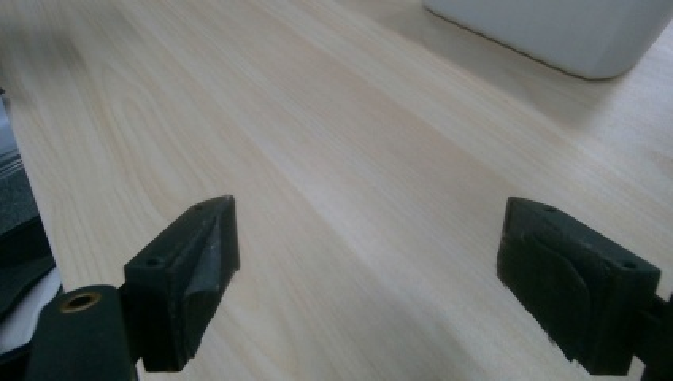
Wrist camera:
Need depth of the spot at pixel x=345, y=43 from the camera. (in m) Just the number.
0.239
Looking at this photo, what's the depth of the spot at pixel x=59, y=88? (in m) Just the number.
0.236
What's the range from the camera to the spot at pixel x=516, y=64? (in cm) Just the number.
21.4
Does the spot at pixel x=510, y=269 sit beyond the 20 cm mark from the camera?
no
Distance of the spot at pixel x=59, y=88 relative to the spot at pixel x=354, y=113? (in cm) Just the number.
20.7
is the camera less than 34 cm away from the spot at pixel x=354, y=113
yes
